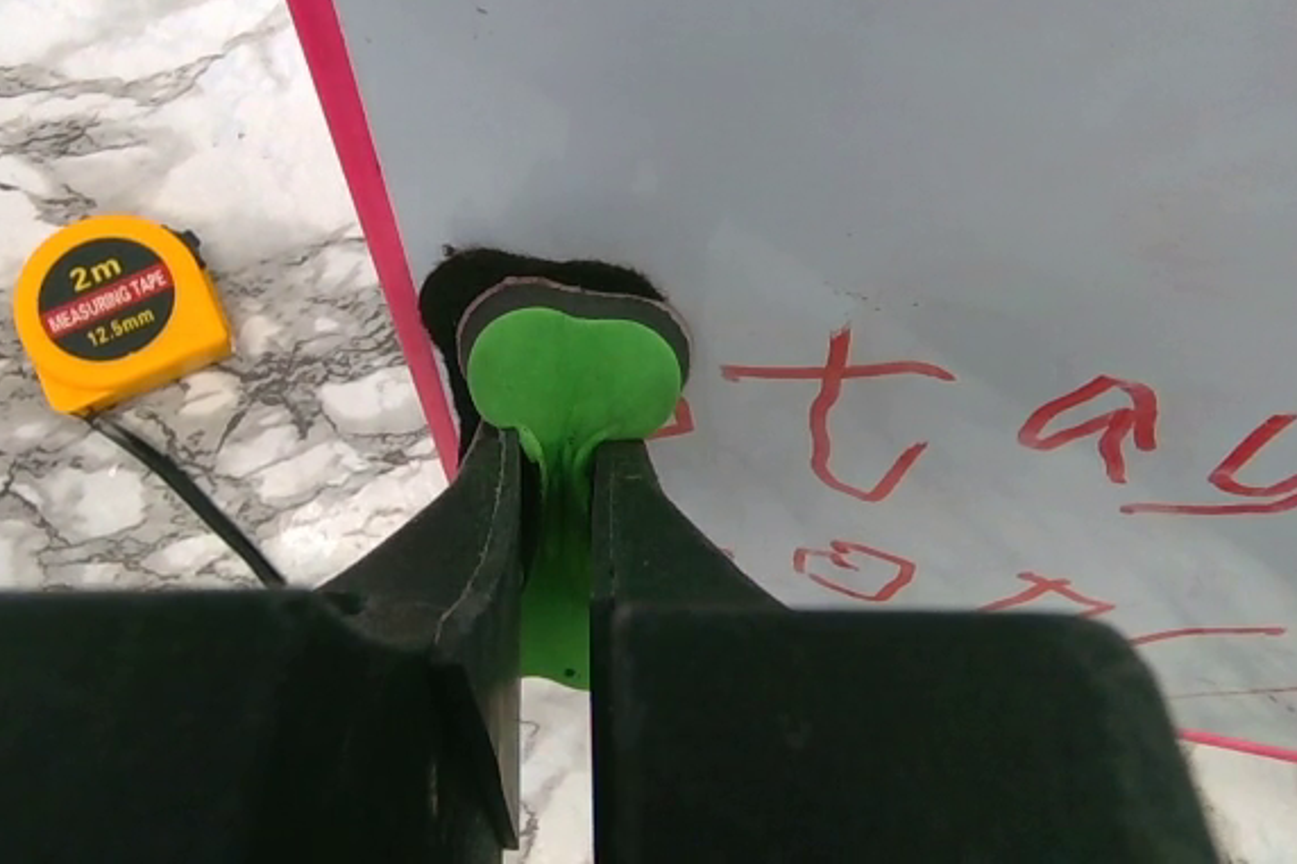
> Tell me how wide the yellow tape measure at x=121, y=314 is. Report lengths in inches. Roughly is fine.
2 in
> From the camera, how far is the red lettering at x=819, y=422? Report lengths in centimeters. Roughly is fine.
16 cm
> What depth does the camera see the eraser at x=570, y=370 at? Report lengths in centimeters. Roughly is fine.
13 cm
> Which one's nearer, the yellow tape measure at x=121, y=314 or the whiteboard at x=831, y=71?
the whiteboard
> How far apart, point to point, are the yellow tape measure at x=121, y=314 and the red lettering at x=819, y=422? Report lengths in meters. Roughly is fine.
0.22 m
